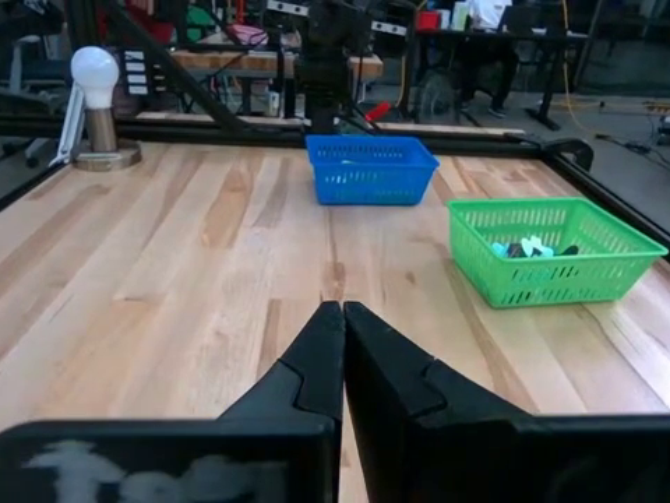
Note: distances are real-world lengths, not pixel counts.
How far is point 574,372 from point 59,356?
1.198 feet

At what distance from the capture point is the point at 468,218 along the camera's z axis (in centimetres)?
45.2

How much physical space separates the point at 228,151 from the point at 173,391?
19.10 inches

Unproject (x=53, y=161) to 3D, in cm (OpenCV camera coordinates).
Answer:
(-39.3, -12.6, 61.0)

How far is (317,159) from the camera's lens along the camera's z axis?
0.576 m

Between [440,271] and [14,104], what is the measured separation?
2.660 feet

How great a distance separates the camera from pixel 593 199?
0.616 metres

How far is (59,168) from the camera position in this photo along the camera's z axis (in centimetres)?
60.1

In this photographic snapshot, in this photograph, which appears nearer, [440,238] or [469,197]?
[440,238]

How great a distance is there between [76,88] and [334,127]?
0.377 meters

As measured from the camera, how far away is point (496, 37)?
3.420 meters

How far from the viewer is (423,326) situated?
0.367 meters

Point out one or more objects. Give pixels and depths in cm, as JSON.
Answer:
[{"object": "stapler removers", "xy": [526, 250], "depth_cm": 39.4}]

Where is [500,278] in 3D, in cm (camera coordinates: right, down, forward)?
(13.2, 2.2, 37.3)

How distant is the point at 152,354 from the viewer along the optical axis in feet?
1.038

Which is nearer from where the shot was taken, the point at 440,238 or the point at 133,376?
the point at 133,376

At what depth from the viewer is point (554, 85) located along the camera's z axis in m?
4.251

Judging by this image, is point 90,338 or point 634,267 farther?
point 634,267
